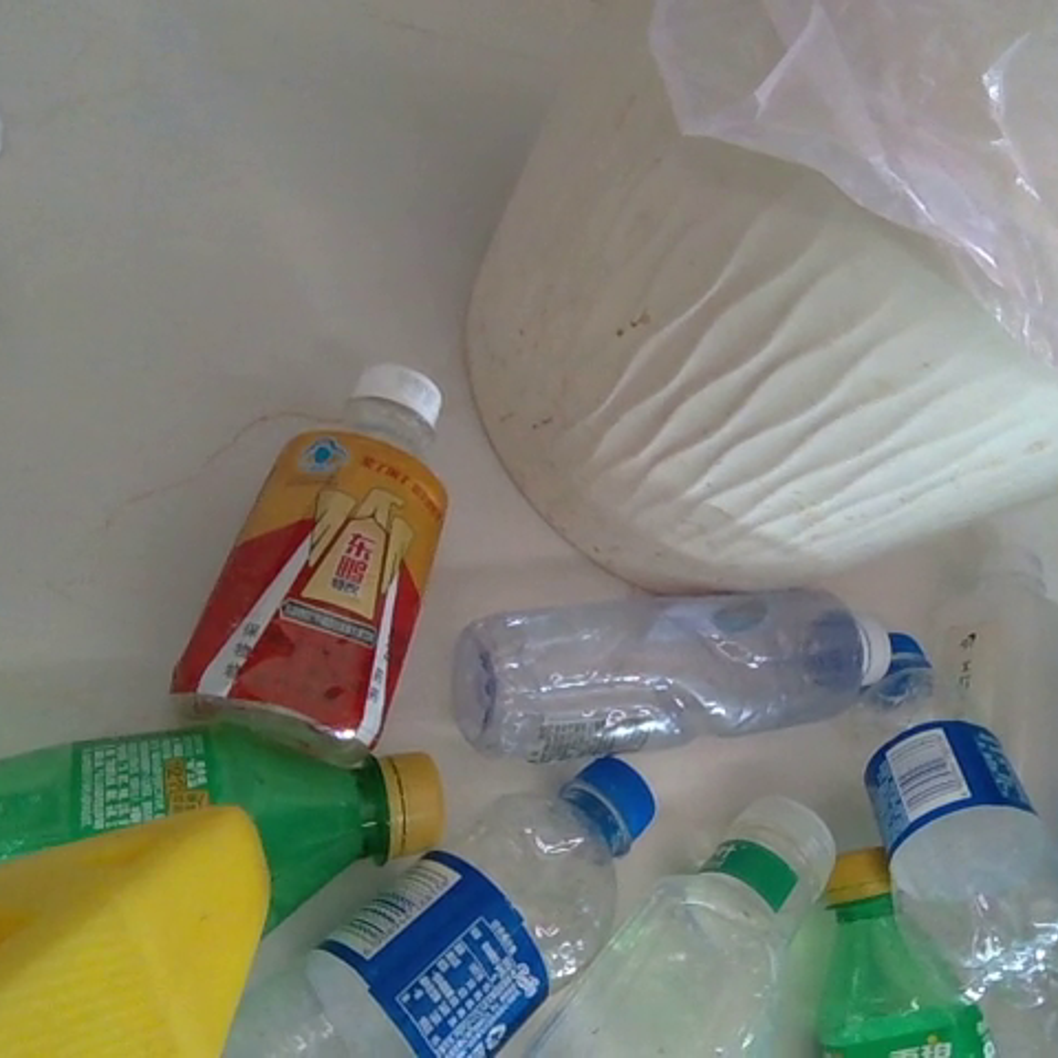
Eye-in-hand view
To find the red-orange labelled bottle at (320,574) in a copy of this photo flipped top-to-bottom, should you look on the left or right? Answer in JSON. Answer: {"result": "left"}
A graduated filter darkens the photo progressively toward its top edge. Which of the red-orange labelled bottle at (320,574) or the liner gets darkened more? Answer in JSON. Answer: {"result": "the liner"}
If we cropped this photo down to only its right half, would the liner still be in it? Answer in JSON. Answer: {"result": "yes"}
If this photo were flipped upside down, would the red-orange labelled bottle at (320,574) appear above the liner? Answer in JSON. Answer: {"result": "yes"}
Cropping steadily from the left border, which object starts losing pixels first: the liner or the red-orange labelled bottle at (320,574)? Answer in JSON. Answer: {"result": "the red-orange labelled bottle"}
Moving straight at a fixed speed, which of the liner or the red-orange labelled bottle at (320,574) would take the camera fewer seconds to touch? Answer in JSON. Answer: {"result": "the liner"}
